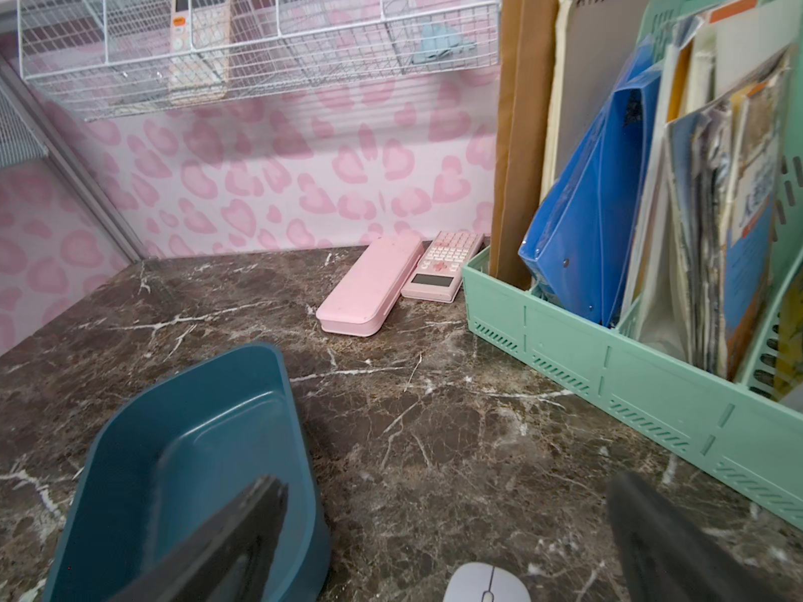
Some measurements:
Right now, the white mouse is 179 mm from the gripper tips.
